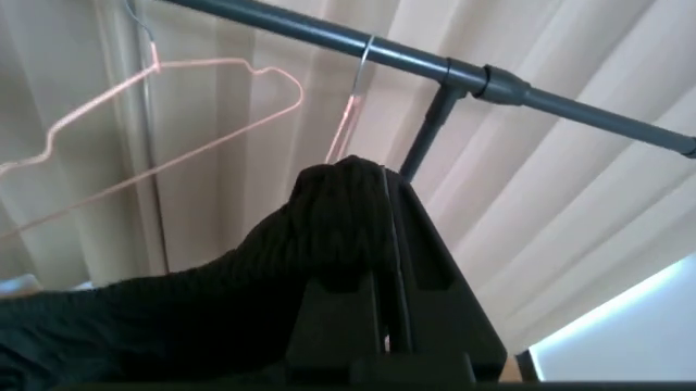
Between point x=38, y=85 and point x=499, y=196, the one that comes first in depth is point x=38, y=85.
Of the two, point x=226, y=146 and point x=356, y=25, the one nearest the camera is point x=356, y=25.
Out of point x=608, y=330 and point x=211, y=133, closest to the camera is point x=211, y=133.
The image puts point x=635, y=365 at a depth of 106.9cm.
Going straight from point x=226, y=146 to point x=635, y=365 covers 133.9cm.
